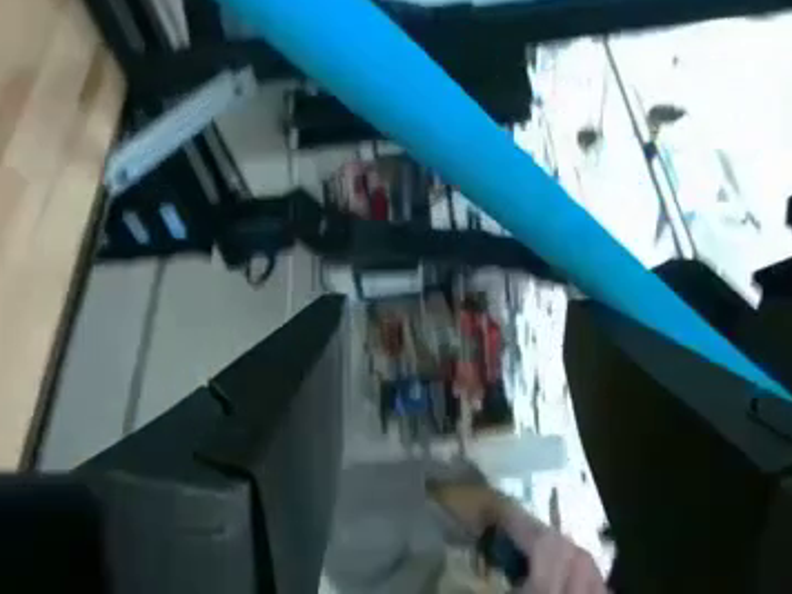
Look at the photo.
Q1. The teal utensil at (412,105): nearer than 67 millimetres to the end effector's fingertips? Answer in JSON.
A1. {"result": true}

